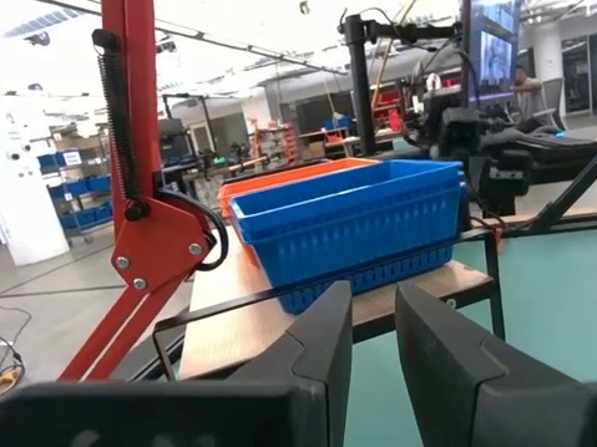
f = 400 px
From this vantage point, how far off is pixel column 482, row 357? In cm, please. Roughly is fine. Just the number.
6

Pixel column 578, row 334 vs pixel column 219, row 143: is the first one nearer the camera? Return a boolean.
True

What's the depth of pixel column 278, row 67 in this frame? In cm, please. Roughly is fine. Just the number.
484

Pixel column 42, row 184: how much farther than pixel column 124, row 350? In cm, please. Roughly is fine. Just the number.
442

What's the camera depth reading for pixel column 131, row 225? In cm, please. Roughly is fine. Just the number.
20

